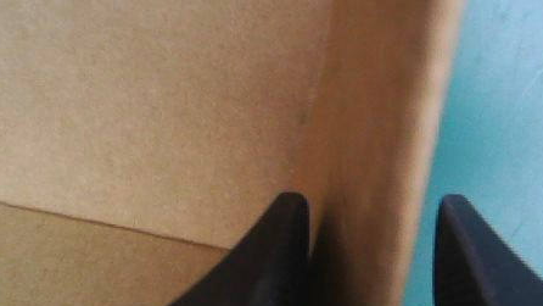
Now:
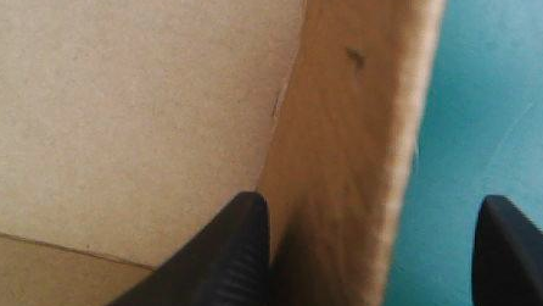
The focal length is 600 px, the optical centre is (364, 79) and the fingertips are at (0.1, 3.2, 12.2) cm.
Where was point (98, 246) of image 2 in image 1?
[143, 224]
